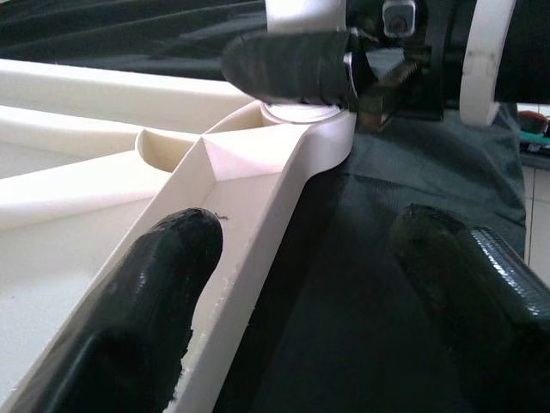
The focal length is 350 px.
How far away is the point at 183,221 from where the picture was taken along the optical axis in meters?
0.09

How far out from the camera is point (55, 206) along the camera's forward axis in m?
0.20

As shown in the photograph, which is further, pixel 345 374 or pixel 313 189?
pixel 313 189

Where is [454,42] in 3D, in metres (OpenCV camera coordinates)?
(0.059, -0.055, 0.115)

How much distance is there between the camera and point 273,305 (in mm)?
160

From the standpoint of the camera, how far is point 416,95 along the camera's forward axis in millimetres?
136

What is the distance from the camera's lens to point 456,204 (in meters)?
0.20

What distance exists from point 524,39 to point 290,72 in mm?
77

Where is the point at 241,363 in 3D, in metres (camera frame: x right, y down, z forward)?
(-0.015, 0.065, 0.143)

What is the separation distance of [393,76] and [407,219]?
6.3cm

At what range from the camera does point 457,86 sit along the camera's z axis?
0.12 meters

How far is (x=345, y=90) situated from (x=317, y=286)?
8.9cm

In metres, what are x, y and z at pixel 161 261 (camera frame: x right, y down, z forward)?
(-0.023, 0.011, 0.069)

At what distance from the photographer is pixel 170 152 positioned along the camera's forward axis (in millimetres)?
210

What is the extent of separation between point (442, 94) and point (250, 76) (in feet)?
0.26

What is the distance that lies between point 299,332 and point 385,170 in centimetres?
11.8

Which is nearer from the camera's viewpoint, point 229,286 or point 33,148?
point 229,286

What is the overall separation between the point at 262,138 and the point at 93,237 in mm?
105

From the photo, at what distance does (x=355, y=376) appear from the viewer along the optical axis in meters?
0.14

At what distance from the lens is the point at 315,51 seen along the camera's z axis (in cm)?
12.9

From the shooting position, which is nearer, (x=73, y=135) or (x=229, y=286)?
(x=229, y=286)
